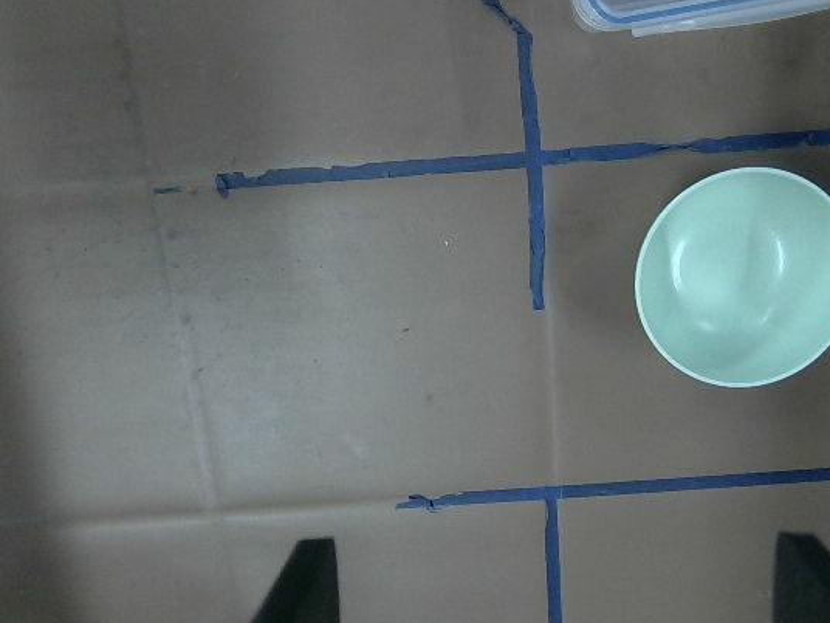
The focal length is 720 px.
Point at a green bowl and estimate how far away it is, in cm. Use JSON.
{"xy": [748, 265], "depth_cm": 48.0}
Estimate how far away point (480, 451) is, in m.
0.513
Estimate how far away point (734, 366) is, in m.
0.461
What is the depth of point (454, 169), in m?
0.470
